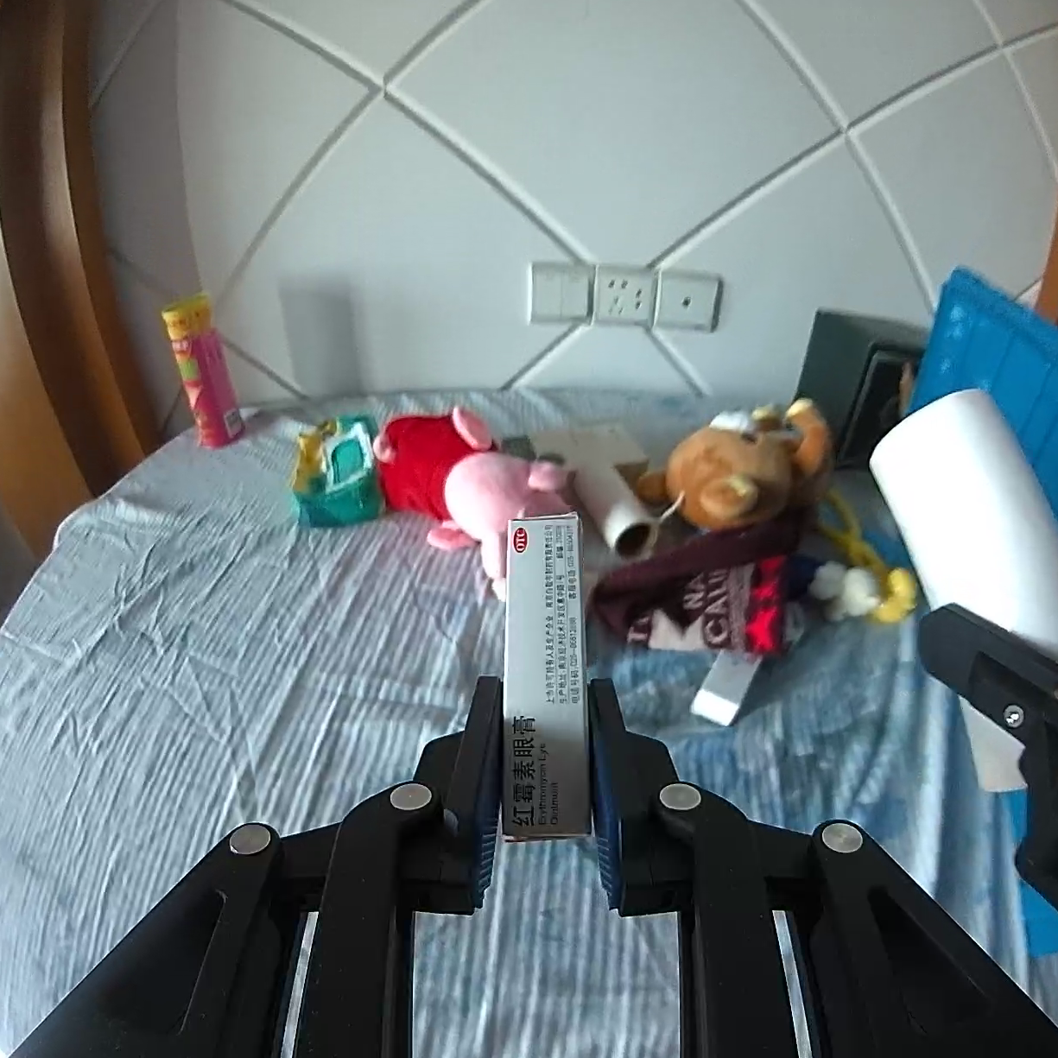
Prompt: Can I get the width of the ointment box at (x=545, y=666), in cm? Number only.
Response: 1.7

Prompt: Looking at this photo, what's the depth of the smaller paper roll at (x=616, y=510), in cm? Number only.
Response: 46.5

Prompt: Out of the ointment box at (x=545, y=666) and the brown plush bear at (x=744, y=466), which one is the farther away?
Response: brown plush bear

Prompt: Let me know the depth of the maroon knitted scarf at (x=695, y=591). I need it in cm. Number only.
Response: 42.0

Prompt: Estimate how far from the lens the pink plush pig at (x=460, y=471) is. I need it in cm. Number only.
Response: 42.3

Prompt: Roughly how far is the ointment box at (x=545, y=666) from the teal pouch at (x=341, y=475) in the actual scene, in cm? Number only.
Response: 47.9

